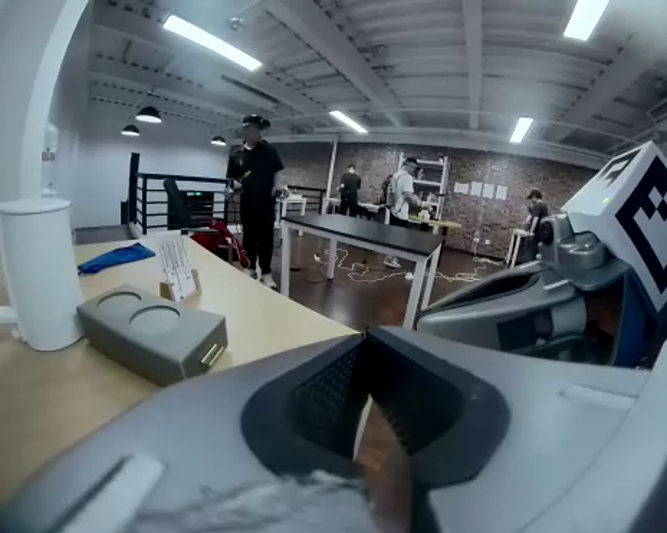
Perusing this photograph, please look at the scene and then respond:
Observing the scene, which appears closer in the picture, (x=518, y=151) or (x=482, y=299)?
(x=482, y=299)

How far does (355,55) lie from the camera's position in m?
1.97

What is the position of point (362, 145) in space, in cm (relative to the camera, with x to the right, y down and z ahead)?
(63.9, -280.4, 449.7)

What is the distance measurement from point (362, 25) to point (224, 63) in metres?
2.23

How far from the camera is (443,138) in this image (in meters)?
3.67

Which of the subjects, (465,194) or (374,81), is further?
(465,194)

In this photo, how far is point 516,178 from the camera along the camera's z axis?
320.1cm

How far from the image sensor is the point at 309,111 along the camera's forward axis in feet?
12.94

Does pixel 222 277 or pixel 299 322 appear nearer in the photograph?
pixel 299 322

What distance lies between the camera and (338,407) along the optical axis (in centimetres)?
9.0

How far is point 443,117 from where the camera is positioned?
3334 mm

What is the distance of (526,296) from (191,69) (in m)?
4.87

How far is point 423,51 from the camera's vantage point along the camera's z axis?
5.518 ft

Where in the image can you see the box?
[153,334]

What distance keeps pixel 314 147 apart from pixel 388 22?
3736mm

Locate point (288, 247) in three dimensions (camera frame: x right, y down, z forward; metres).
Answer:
(-0.376, -0.148, 1.799)

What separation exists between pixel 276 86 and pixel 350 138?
2099mm

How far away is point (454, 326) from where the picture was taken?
12.3 centimetres
